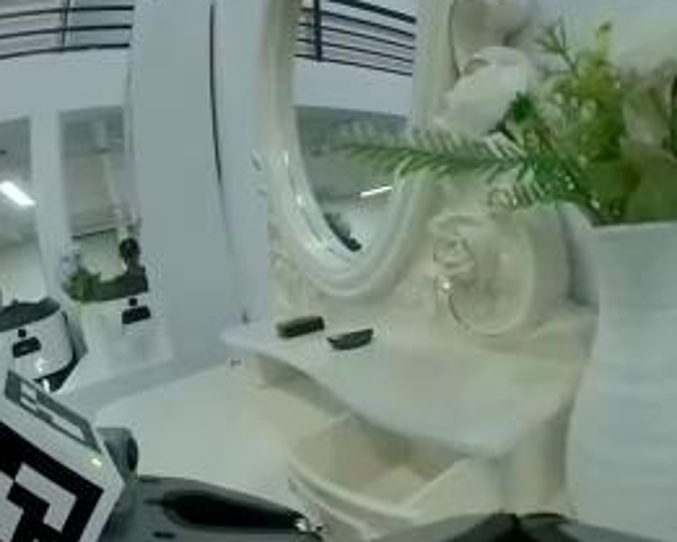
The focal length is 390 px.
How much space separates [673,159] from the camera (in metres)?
0.119

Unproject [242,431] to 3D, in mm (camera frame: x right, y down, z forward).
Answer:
(-144, 217, 557)

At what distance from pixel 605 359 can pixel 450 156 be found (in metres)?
0.133

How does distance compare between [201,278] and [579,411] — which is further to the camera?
[201,278]

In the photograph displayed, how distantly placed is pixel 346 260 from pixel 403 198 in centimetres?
20.5

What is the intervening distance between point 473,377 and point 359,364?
0.143 metres

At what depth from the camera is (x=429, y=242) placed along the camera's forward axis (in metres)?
0.407

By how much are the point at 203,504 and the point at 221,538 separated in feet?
0.171

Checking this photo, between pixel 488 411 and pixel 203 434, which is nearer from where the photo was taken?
pixel 488 411

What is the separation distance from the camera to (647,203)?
13.5 centimetres

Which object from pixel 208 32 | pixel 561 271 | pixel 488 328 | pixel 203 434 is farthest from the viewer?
pixel 208 32

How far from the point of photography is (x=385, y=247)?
1.495 feet

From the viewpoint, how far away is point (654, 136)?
14.0 centimetres

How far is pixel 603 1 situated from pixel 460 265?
244mm

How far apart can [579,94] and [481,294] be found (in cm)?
21.1

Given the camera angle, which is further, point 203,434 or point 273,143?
point 273,143

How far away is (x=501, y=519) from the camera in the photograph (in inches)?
3.32

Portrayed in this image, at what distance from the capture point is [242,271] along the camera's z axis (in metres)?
1.310

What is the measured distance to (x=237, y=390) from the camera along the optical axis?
29.65 inches

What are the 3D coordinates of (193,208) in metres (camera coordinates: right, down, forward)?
(-0.464, -0.196, 1.340)

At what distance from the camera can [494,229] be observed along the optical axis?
32.2 centimetres

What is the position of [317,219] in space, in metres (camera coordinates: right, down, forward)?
(-0.037, -0.090, 0.723)

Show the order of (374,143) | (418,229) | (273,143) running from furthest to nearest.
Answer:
(273,143) > (418,229) > (374,143)
